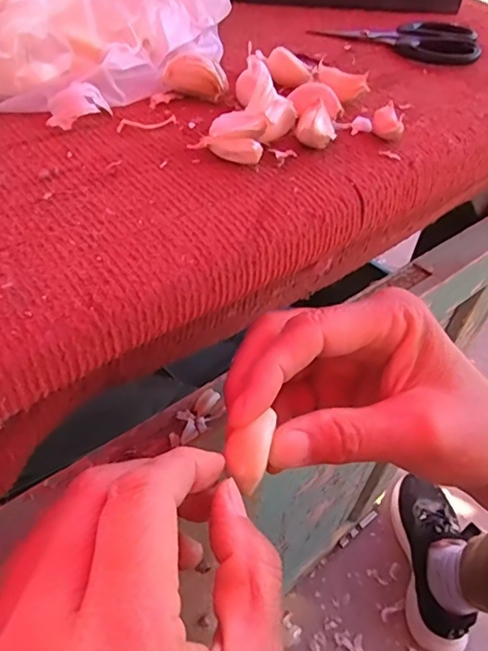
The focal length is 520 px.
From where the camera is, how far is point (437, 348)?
214mm

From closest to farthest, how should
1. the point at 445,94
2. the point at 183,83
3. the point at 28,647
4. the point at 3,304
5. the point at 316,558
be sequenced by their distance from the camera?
the point at 28,647 < the point at 3,304 < the point at 183,83 < the point at 445,94 < the point at 316,558

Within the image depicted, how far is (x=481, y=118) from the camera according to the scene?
29.8 cm

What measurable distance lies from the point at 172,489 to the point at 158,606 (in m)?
0.03

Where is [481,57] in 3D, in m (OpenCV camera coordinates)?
(0.159, -0.180, 0.350)

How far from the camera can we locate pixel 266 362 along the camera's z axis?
0.19 m

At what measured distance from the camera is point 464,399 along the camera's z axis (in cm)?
21.0

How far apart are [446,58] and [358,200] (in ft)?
0.57

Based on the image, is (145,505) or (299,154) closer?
(145,505)

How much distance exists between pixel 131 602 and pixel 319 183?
18.6 centimetres

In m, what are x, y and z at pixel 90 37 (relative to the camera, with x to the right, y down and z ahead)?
(-0.080, -0.150, 0.271)

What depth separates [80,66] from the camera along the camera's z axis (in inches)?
10.74

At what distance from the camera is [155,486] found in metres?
0.14

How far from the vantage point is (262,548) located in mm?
164

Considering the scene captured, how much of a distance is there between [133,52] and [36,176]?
106mm

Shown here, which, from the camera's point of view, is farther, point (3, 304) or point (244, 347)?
point (244, 347)

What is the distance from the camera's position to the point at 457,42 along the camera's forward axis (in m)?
0.35

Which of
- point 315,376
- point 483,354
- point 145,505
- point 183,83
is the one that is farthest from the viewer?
point 483,354

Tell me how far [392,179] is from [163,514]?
192 millimetres

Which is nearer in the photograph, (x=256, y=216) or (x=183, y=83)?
(x=256, y=216)

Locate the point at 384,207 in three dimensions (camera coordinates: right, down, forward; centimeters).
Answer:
(6.9, -5.8, 25.5)

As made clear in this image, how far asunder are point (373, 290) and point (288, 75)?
0.495ft

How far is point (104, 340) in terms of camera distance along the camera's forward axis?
0.600ft
